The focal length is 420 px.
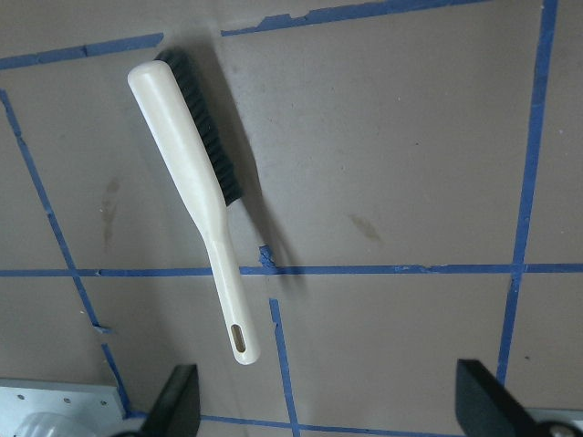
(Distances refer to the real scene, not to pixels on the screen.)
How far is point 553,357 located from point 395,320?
0.546 ft

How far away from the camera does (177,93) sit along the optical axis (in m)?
0.292

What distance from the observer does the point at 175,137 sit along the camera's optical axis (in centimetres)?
29.6

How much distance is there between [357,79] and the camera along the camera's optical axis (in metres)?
0.319

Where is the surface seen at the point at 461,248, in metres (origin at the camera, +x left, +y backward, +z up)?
(-0.153, -0.382, -0.027)

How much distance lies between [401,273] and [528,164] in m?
0.142

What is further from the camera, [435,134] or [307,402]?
[307,402]

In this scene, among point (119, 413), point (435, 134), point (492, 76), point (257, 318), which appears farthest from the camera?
point (119, 413)

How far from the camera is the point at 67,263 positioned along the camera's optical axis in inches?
17.30

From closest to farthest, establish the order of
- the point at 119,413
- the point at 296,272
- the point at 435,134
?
1. the point at 435,134
2. the point at 296,272
3. the point at 119,413

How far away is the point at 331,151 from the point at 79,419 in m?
0.501

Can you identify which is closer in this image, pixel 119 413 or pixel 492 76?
pixel 492 76

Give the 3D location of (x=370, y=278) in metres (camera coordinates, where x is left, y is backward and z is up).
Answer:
(-0.076, -0.406, -0.058)

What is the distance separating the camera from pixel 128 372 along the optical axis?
1.666ft

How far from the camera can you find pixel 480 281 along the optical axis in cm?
39.8

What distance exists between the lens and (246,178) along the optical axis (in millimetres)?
365

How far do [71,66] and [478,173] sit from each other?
13.23 inches

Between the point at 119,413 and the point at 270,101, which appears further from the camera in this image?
the point at 119,413

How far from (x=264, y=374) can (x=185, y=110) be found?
0.317 m

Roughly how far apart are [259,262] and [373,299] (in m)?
0.118

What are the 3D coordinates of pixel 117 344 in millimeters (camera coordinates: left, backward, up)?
(199, -484, -144)

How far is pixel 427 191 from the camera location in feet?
1.174

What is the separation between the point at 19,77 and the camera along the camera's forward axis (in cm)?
33.9
